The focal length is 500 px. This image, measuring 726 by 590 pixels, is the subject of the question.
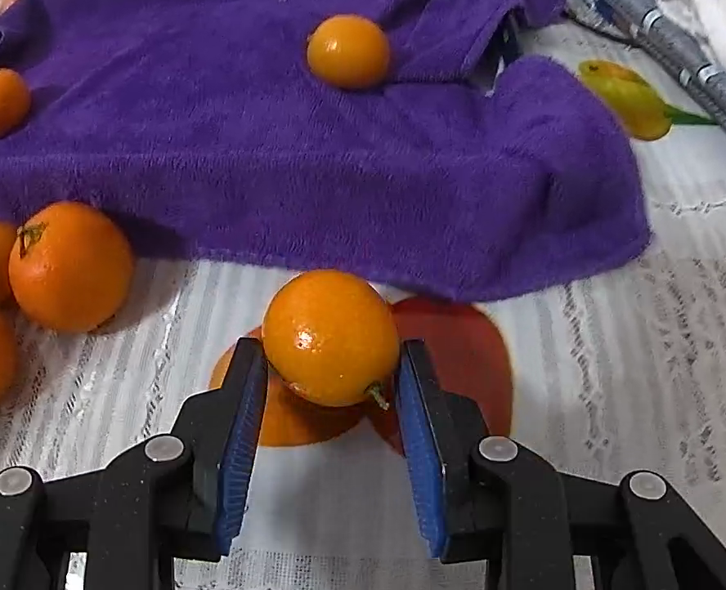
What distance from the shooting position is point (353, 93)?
19.4cm

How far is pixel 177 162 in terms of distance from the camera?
5.41 inches

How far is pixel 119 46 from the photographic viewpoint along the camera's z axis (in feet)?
0.819

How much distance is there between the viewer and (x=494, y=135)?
0.149 m

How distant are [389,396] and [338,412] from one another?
1.9cm

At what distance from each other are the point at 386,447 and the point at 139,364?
0.077 meters

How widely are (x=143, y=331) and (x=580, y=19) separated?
0.274 metres

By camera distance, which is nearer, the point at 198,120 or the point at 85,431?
the point at 85,431

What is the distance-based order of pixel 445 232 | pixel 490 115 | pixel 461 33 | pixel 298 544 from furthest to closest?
pixel 461 33 → pixel 490 115 → pixel 445 232 → pixel 298 544

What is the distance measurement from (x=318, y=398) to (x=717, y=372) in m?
0.118

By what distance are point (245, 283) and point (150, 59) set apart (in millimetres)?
165

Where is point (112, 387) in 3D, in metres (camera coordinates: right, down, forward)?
(-0.075, 0.030, 0.139)

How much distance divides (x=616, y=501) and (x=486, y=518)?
0.023m

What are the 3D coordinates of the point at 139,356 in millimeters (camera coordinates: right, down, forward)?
(-68, 21, 144)

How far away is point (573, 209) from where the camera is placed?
0.137m

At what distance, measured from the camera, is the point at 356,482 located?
4.80 inches

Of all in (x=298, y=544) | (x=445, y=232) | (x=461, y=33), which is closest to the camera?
(x=298, y=544)

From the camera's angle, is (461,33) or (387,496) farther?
(461,33)

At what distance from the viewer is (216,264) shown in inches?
6.33

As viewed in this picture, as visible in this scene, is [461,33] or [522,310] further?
[461,33]

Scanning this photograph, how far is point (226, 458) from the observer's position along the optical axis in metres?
0.077

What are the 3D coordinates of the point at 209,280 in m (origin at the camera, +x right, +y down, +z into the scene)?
(-0.049, -0.004, 0.158)

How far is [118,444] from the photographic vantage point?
12.9 centimetres
